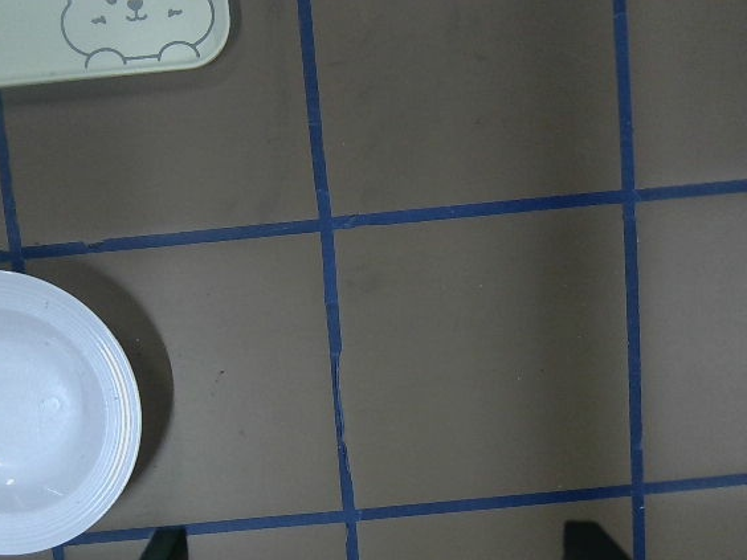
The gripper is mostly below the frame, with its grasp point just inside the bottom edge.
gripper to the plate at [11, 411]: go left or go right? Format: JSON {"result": "left"}
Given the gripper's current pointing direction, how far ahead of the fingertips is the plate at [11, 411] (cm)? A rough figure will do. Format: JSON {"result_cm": 33}
